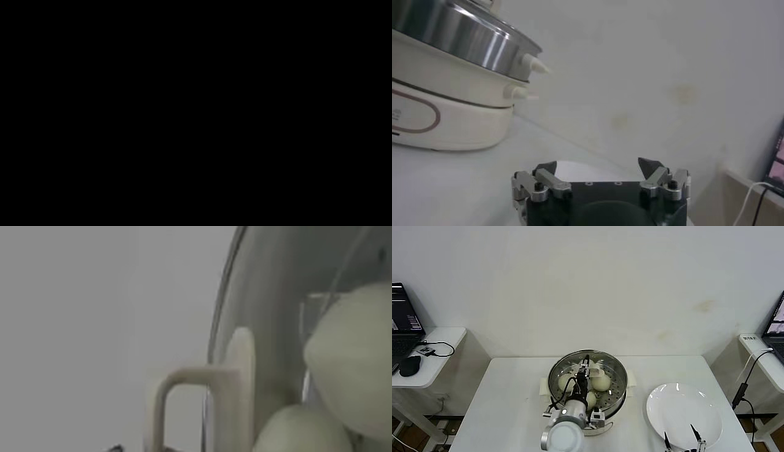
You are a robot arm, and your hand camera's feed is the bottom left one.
Between the surface at (374,372) and the surface at (205,233), the one that comes first in depth is the surface at (374,372).
The depth of the surface at (84,281) is 48 cm.
Measured point to point, the surface at (10,316) and the surface at (98,423) are 15 cm apart.
